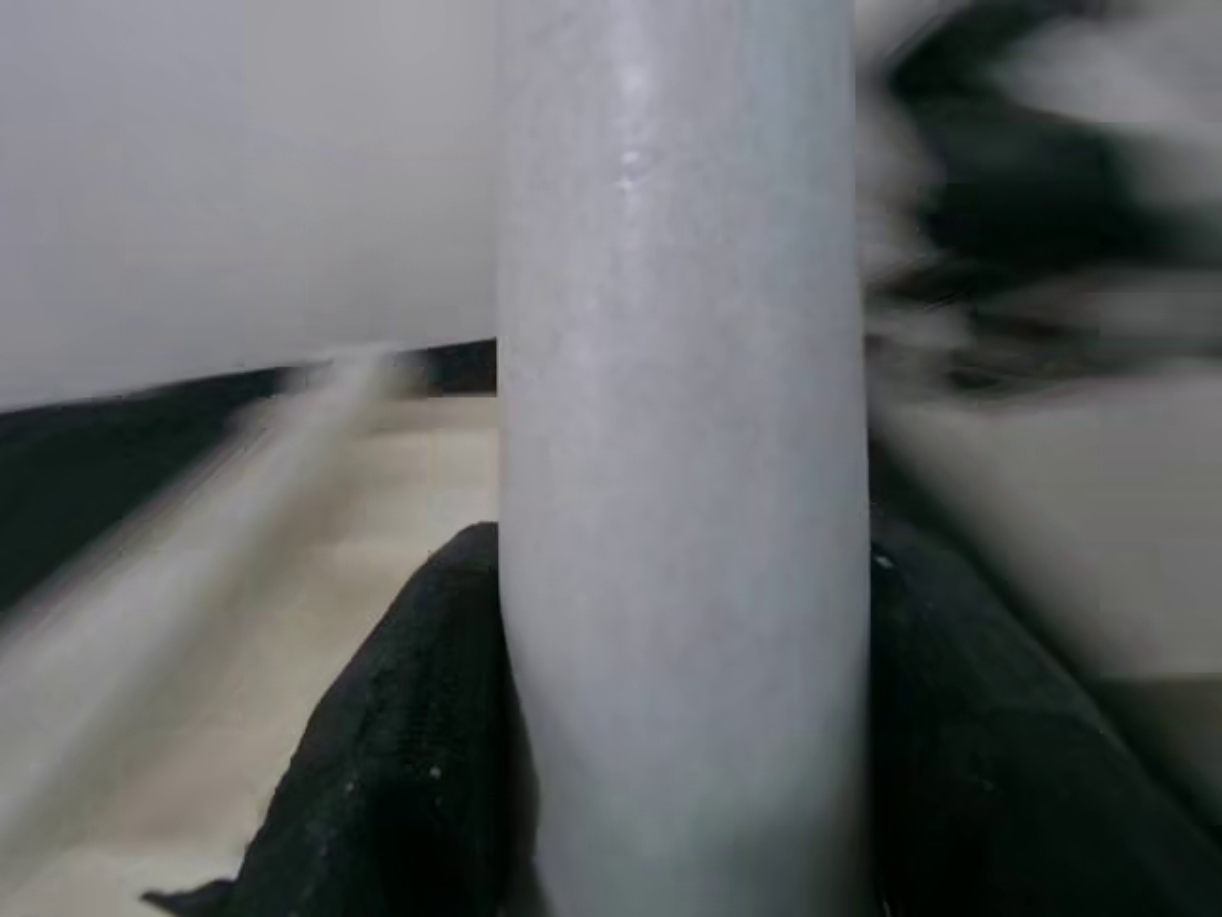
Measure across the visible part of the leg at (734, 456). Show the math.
Physical size ≈ 3.2 cm
Endpoints: (503, 460), (865, 455)
Size in pixels = √((865 − 503)² + (460 − 455)²) = 362 px
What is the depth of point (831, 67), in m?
0.066
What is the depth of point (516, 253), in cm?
7.0
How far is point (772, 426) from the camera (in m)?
0.061
